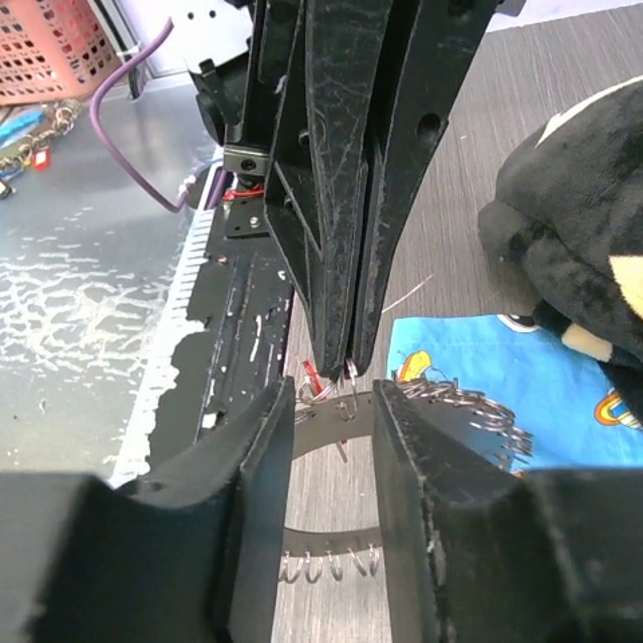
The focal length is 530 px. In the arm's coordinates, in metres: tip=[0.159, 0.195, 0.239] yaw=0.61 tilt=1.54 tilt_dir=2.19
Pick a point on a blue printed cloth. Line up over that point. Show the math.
Blue printed cloth: pixel (505, 358)
Going straight down, the gripper lands at: (399, 578)
Offset right in the picture: about 0.090 m
Offset up in the picture: about 0.150 m
Picture right, in the arm's axes = (cos(yaw), sin(yaw)) = (cos(0.61), sin(0.61)) = (0.820, 0.573)
Picture up, in the arm's axes = (-sin(yaw), cos(yaw)) = (-0.573, 0.820)
Move = offset right * picture right + offset up * picture up = 0.090 * (0.820, 0.573) + 0.150 * (-0.573, 0.820) = (-0.012, 0.175) m
Goal = tip + move = (0.159, 0.195) + (-0.012, 0.175) = (0.147, 0.370) m
Length of the move = sqrt((-0.012)^2 + 0.175^2) = 0.175 m
Lined up to begin with (within 0.02 m)? 0.175 >= 0.02, so no
